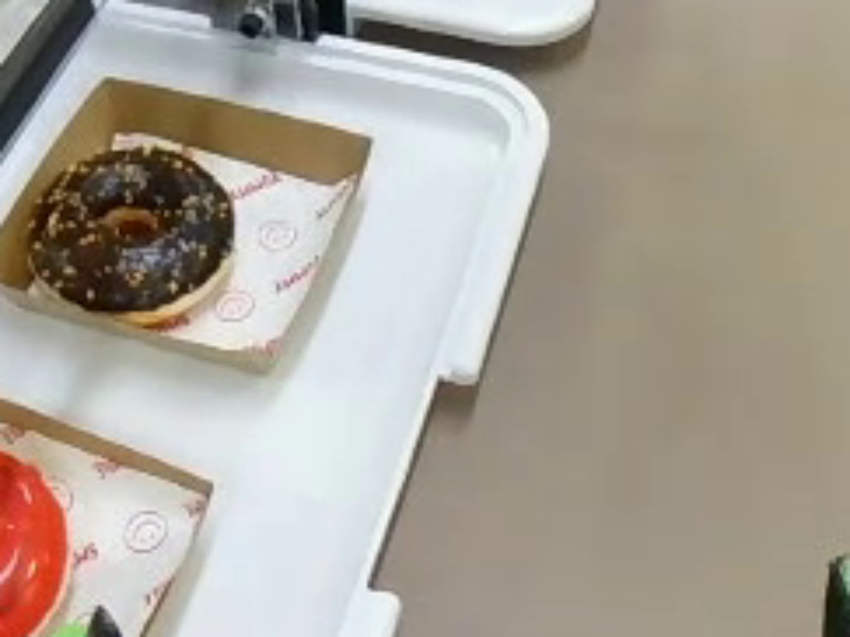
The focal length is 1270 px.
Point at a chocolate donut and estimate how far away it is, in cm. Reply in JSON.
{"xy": [138, 225], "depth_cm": 54.7}
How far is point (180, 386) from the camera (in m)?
0.527
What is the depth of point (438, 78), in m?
0.614
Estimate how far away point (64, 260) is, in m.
0.533
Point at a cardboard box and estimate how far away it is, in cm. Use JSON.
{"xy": [278, 141], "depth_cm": 59.5}
